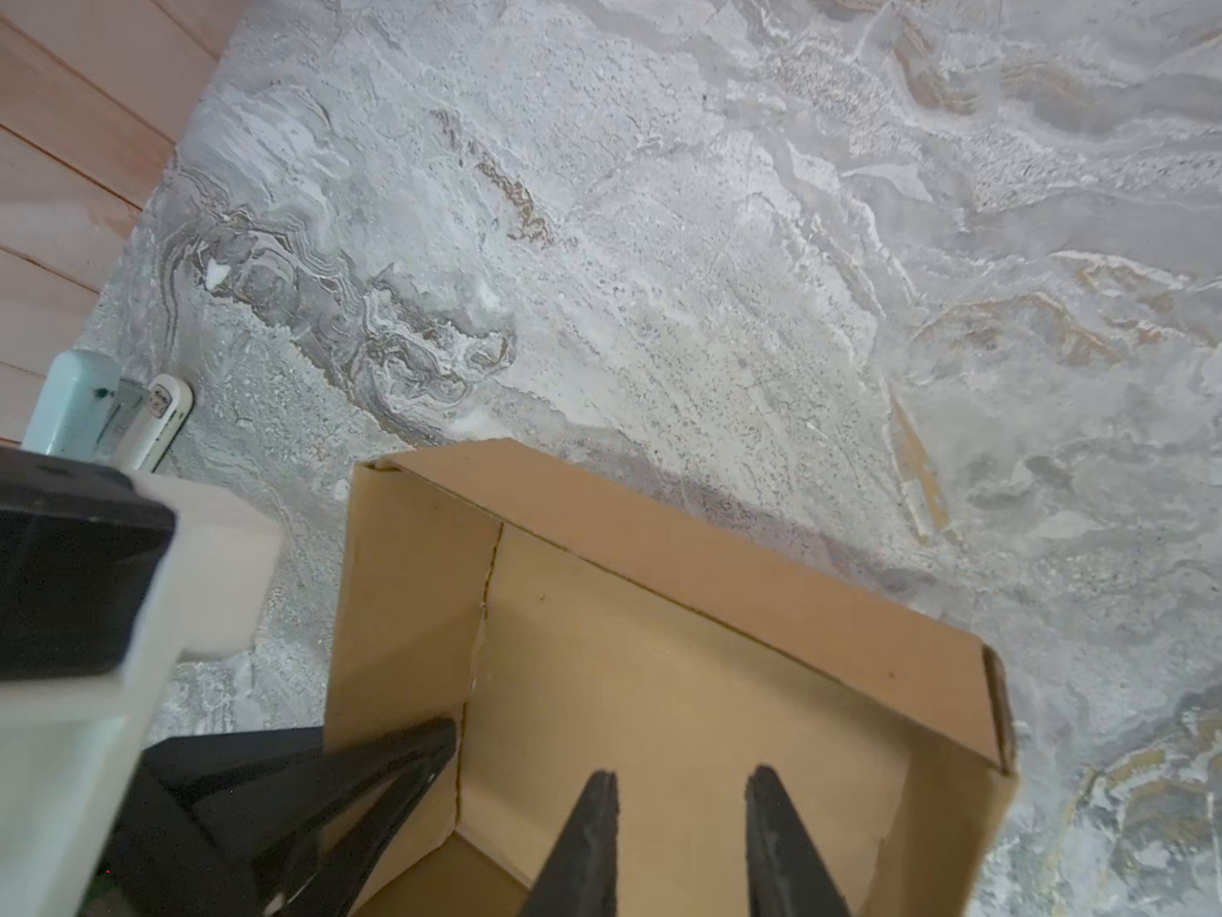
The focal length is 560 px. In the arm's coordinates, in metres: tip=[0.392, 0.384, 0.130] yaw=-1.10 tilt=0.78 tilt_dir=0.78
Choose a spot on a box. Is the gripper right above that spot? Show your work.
Box: pixel (549, 611)
Where the gripper would land: (771, 734)
Error right in the image ≈ -0.071 m
Error up in the image ≈ 0.036 m
Image right, in the arm's axes = (cos(yaw), sin(yaw)) = (cos(-1.10), sin(-1.10)) = (0.454, -0.891)
Image up, in the arm's axes = (-sin(yaw), cos(yaw)) = (0.891, 0.454)
Move = error right × image right + error up × image up = -0.071 × (0.454, -0.891) + 0.036 × (0.891, 0.454) = (0.000, 0.080) m
New position = tip + move = (0.392, 0.384) + (0.000, 0.080) = (0.392, 0.464) m
Length of the move = √(0.000² + 0.080²) = 0.080 m
Lined up (within 0.02 m)? 0.080 ≥ 0.02, so no
